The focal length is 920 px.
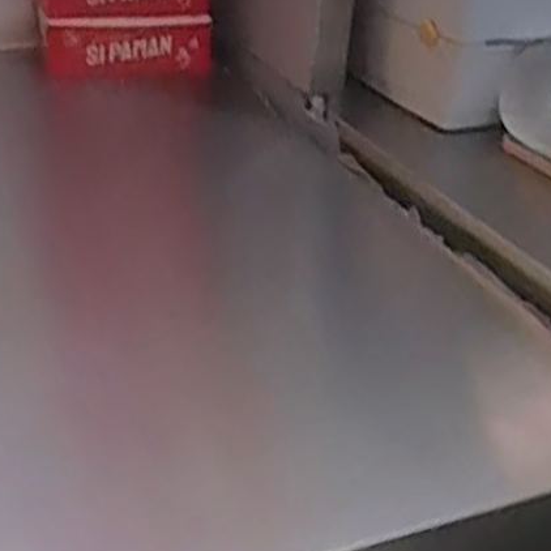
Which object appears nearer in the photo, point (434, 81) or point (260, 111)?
point (434, 81)

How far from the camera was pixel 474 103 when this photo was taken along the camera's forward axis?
796 mm

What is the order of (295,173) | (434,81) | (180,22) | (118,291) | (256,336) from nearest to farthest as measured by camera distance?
(434,81) → (180,22) → (295,173) → (256,336) → (118,291)

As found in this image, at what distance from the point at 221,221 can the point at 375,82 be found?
0.366m

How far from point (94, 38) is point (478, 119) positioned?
373 mm

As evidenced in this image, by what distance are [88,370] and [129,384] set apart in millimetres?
67

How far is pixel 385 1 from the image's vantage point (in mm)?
793

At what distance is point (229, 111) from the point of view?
3.302ft

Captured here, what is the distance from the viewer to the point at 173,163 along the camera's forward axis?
1.112 meters

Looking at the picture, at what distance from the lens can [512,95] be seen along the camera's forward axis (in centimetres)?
79.3

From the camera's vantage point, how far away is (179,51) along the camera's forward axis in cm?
91.6

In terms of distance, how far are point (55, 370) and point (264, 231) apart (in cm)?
39.9

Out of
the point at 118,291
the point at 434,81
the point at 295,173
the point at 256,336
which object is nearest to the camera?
the point at 434,81

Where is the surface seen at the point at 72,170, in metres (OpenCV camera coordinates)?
(-0.254, -0.131, 1.131)

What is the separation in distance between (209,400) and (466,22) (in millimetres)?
616

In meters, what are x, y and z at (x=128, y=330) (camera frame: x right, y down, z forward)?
(-0.202, 0.077, 1.256)

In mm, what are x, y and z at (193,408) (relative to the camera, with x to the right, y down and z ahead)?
(-104, 168, 1167)

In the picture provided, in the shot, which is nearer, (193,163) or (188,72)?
(188,72)

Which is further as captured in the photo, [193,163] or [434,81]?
[193,163]

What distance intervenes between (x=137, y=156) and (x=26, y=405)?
1.379 feet

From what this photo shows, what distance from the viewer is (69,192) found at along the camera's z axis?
115.5 centimetres

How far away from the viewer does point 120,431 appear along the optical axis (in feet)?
4.061

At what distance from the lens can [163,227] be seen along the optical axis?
1.185 metres
